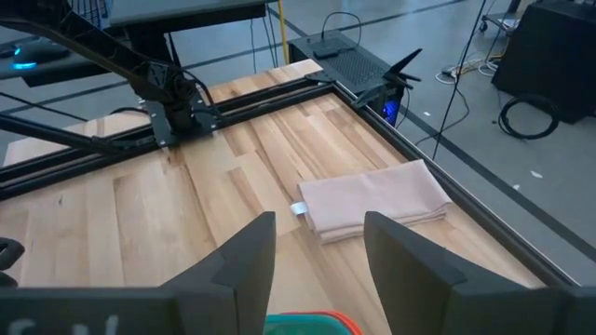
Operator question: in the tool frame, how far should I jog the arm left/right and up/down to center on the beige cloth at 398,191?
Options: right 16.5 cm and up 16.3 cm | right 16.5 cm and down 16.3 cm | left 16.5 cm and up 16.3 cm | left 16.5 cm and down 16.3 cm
right 16.5 cm and down 16.3 cm
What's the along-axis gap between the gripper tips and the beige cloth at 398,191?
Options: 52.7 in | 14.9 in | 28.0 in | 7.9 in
14.9 in
